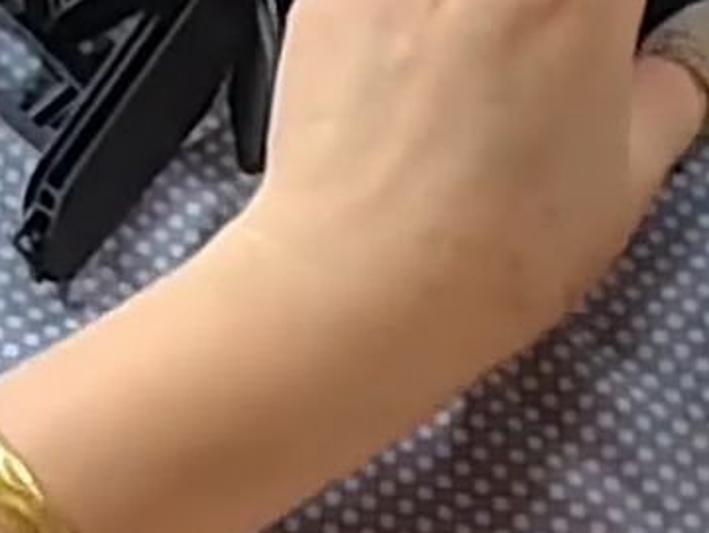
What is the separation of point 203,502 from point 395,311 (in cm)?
4.7

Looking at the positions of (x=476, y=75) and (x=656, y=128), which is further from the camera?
(x=656, y=128)

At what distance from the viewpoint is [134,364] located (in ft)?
0.919

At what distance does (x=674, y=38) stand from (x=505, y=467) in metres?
0.093

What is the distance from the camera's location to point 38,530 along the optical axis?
268 millimetres

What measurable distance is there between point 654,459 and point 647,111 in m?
0.071

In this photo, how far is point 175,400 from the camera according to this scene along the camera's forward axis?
27.3cm

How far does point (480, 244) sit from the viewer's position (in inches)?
10.67

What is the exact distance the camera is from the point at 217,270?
286 millimetres

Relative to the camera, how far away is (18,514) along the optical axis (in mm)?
268

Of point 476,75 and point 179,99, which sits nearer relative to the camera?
point 476,75

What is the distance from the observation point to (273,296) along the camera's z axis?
0.910 feet

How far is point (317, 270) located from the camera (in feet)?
0.907

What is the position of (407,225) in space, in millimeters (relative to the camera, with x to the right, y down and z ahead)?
(9, -7, 273)

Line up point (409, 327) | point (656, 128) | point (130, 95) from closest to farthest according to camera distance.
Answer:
1. point (409, 327)
2. point (656, 128)
3. point (130, 95)

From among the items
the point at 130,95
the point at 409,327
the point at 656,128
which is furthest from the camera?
the point at 130,95

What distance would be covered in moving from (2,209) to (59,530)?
4.41 inches

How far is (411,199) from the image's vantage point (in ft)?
0.900

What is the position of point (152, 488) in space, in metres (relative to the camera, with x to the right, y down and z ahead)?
(-0.034, 0.038, 0.270)

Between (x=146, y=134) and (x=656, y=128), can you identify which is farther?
(x=146, y=134)

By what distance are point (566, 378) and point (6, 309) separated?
121mm

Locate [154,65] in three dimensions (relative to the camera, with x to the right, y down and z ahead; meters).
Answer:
(-0.042, -0.042, 0.337)

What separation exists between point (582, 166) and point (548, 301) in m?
0.025
